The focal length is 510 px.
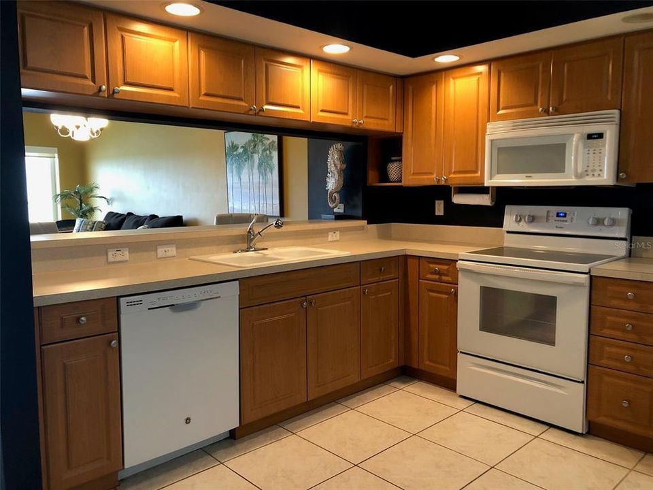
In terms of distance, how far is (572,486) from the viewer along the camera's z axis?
2209 millimetres

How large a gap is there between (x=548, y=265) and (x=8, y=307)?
8.11ft

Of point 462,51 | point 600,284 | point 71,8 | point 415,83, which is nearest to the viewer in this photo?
point 71,8

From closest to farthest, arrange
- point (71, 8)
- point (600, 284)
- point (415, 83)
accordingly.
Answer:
point (71, 8) → point (600, 284) → point (415, 83)

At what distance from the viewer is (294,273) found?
2.73 m

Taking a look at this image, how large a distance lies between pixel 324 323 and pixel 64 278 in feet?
4.49

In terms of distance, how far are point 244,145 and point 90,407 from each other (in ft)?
12.1

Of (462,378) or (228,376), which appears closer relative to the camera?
(228,376)

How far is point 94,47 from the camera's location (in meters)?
2.25

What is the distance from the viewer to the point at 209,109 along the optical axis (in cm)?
266

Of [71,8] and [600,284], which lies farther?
[600,284]

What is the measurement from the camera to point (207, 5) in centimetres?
229

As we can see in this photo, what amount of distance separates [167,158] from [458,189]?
437 centimetres

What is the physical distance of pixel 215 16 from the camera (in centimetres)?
242

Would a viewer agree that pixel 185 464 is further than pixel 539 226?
No

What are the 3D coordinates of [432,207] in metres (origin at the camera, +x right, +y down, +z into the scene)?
(0.82, -0.29, 3.92)

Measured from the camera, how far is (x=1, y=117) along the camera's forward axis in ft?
5.66

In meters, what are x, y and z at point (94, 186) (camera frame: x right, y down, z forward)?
(-3.74, -0.94, 8.16)

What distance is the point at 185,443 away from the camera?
235cm

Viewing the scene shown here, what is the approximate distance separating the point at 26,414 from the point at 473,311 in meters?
2.32

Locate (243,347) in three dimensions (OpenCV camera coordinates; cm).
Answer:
(-42, 51, 254)

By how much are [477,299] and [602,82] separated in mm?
1381

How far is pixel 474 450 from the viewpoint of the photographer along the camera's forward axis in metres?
2.53
